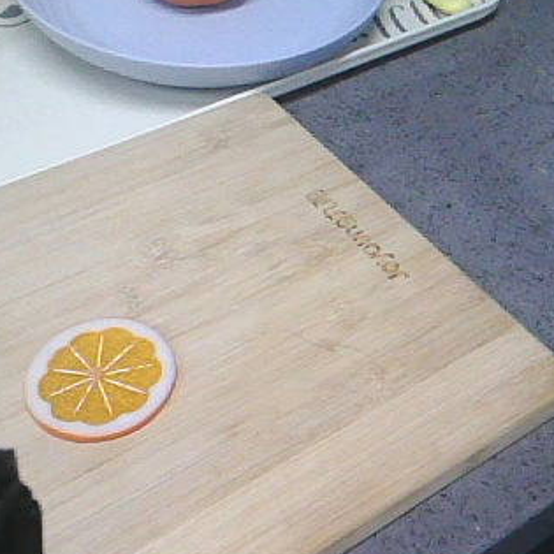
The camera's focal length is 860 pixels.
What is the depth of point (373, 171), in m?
0.440
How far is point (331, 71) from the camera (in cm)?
49.1
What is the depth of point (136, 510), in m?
0.306
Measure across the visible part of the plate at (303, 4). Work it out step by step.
True size ≈ 19.2 cm
Edges: (32, 17), (370, 17)
Size in the image = 370 − 32 = 338 px
